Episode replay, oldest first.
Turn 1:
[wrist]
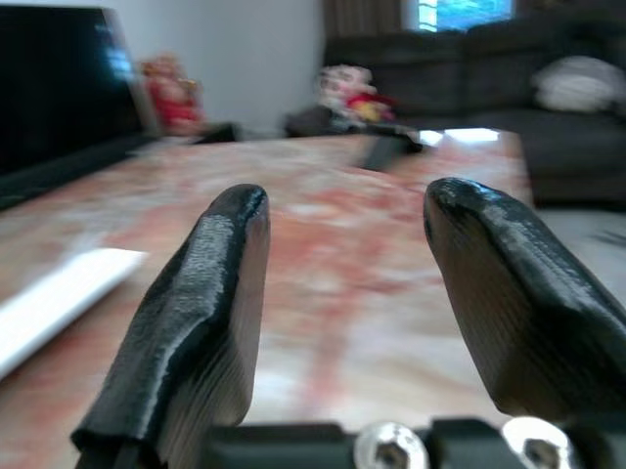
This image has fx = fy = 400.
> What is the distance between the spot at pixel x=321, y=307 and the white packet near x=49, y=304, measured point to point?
8.9 in
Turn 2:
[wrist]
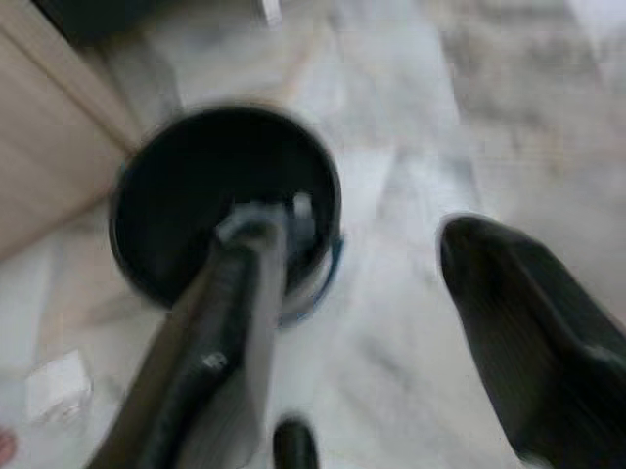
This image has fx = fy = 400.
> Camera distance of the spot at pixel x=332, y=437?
24.9 in
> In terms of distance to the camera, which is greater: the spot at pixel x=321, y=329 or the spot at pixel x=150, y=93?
The spot at pixel x=150, y=93
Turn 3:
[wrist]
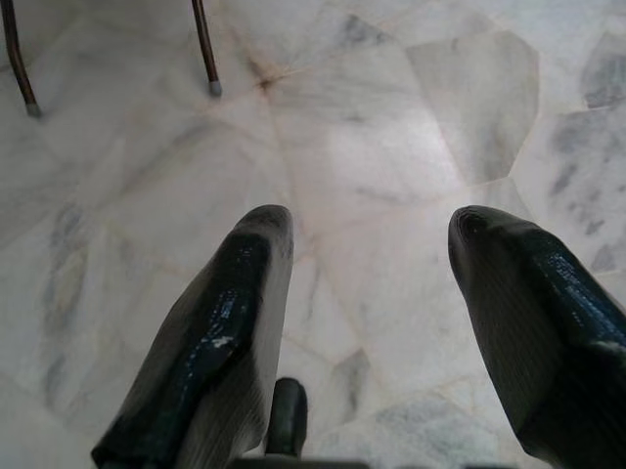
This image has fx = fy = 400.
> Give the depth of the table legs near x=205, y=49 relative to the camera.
31.5 in
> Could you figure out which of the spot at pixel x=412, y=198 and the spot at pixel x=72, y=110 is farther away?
The spot at pixel x=72, y=110
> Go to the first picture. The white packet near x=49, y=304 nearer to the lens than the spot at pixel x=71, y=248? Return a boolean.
True
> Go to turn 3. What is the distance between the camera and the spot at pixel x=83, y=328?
29.0 in
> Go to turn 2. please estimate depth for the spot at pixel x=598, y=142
31.5 in
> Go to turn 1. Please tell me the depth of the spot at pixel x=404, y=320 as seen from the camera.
11.6 in
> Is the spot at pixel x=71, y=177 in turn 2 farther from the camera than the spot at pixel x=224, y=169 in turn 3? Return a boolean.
False
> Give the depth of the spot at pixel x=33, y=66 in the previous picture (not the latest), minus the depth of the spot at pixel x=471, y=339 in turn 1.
14.5 in
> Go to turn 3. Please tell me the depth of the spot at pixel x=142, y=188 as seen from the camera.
32.4 in
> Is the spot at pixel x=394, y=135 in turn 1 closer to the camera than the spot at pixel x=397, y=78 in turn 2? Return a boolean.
True
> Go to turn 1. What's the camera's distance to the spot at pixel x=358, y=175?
23.6 in
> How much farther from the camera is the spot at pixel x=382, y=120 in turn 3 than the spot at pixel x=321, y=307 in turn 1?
19.3 in
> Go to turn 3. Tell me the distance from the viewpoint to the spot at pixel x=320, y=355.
26.6 in
